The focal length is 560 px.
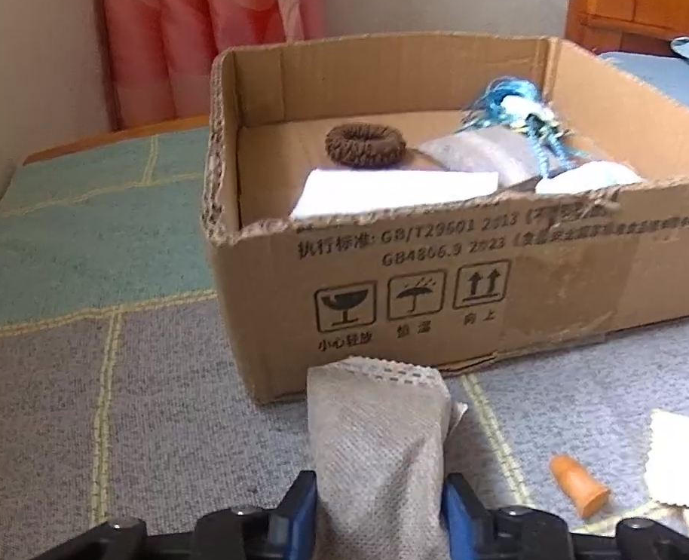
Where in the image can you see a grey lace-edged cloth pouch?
(379,449)

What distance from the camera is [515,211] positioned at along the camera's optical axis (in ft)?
0.56

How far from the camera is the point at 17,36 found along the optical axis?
40.5cm

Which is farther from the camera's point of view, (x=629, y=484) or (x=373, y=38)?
(x=373, y=38)

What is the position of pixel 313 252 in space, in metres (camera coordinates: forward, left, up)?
(0.165, 0.009, 0.008)

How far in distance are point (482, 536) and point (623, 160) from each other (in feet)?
1.01

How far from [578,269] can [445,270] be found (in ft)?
0.18

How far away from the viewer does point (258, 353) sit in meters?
0.18

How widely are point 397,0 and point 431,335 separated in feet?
3.67

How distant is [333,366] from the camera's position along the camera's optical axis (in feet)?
0.60

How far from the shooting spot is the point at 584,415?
7.75 inches

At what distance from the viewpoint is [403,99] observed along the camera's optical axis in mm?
394

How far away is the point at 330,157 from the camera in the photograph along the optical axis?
1.089 ft

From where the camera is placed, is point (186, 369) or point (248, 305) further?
point (186, 369)

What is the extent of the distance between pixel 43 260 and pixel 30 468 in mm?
142

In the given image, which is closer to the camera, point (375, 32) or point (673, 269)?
point (673, 269)

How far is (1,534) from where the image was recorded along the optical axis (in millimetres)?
161

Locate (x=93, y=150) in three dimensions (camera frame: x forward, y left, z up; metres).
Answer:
(0.398, 0.194, 0.104)

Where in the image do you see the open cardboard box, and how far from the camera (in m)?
(503,283), 0.190 m
